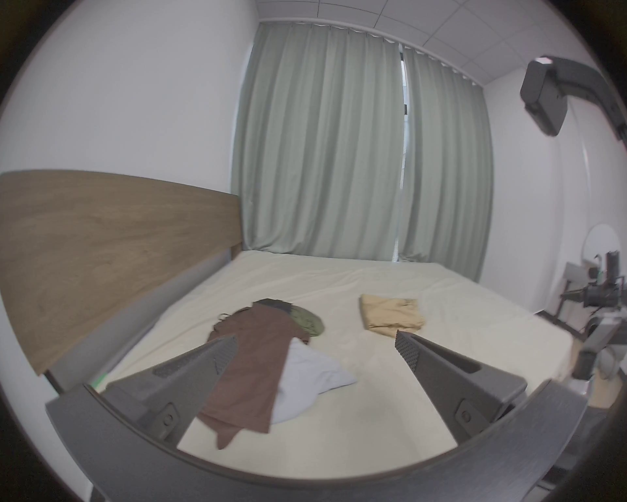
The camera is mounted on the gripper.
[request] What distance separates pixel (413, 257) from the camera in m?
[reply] In camera coordinates, pixel (413, 257) has a depth of 1.58m.
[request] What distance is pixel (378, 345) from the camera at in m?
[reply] The distance between the camera and pixel (378, 345) comes out to 0.48m.
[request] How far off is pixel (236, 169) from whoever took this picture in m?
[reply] From the lens, pixel (236, 169) is about 1.25m away.
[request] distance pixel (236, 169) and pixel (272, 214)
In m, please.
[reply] Going straight from pixel (236, 169) to pixel (272, 214) covers 0.50m.
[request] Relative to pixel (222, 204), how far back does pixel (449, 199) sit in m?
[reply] Subtracting the depth of pixel (222, 204) from that of pixel (449, 199) gives 0.39m.
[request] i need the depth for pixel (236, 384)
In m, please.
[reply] From where the picture was taken, pixel (236, 384) is about 0.27m away.
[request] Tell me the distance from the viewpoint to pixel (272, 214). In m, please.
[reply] Seen from the camera, pixel (272, 214) lies at a depth of 1.43m.
